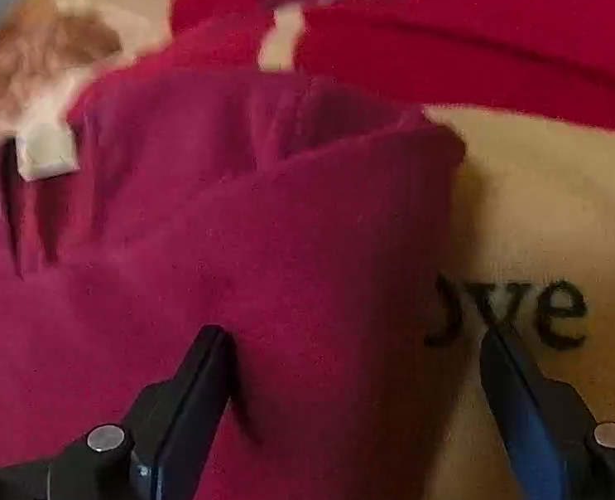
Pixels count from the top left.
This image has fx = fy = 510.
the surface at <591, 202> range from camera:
4.5 inches.
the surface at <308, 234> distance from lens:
4.5 inches.
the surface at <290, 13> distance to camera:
7.0 inches.
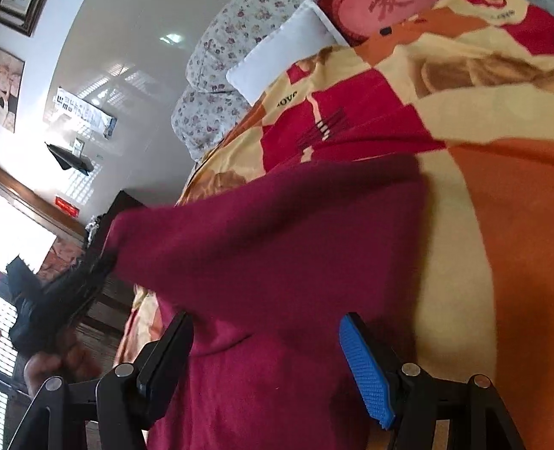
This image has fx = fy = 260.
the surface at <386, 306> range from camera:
6.4 inches.
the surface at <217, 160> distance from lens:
21.0 inches.
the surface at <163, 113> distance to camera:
51.5 inches.
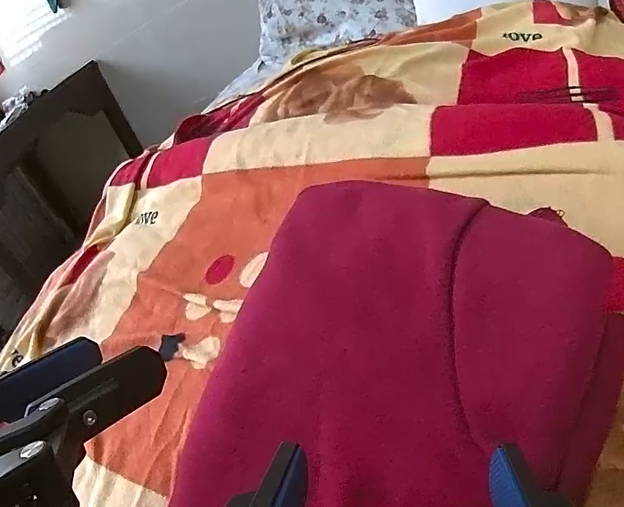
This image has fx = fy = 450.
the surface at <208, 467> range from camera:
7.4 inches.
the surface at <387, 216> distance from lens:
9.6 inches.
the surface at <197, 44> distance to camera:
58.9 inches.
